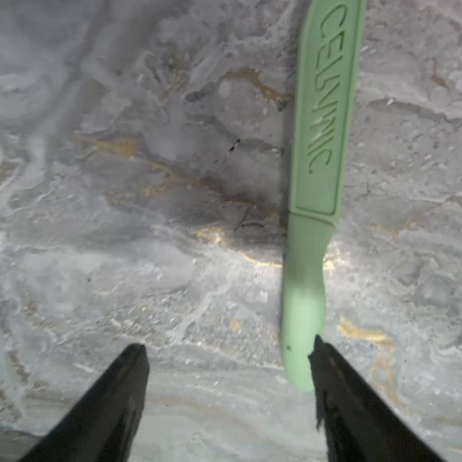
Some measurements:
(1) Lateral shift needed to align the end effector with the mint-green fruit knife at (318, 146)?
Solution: From here, 3.3 cm to the right.
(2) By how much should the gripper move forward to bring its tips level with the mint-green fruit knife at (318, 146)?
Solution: Estimated 3.8 cm.
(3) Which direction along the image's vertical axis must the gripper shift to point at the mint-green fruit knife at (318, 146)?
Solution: Move the hand up.
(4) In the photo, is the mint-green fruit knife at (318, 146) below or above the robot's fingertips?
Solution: In the photo, the mint-green fruit knife at (318, 146) is above the robot's fingertips.
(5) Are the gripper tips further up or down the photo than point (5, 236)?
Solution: The gripper tips are further down in the photo.
